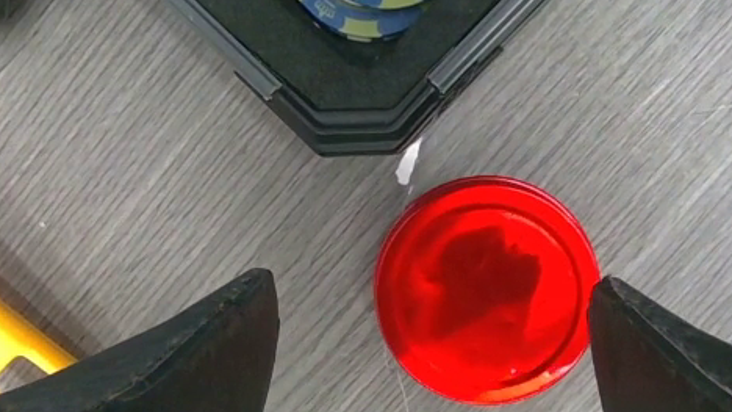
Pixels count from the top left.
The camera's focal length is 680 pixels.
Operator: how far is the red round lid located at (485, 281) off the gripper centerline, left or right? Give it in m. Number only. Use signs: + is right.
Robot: 0.014
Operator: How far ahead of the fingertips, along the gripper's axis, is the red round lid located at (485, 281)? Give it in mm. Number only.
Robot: 23
